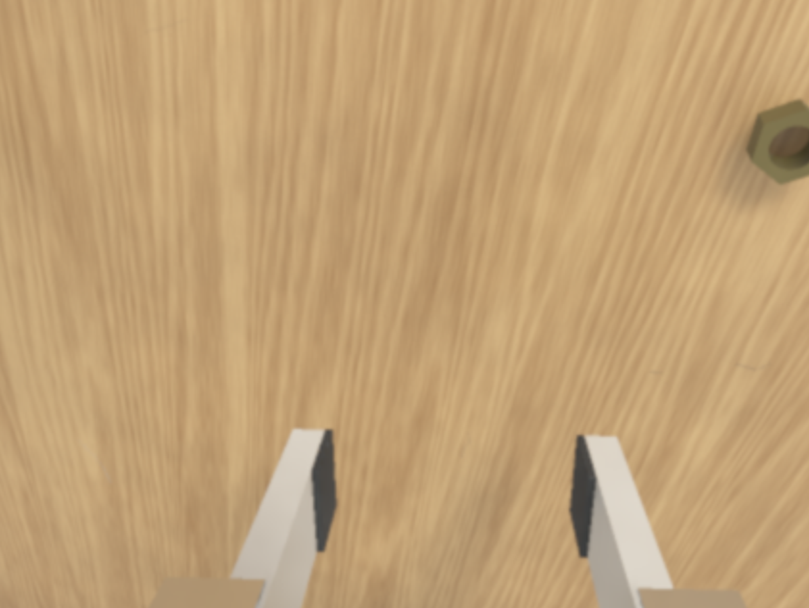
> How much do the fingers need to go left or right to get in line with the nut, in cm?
right 8.2
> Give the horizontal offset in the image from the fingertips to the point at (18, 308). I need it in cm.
left 16.3
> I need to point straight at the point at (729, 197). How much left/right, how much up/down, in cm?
right 7.1, then up 6.3
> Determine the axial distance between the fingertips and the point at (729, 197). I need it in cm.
2.9
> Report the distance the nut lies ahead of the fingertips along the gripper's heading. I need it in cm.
2.0
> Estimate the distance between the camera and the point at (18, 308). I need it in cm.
24.8
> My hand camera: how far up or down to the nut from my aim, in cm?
up 7.4
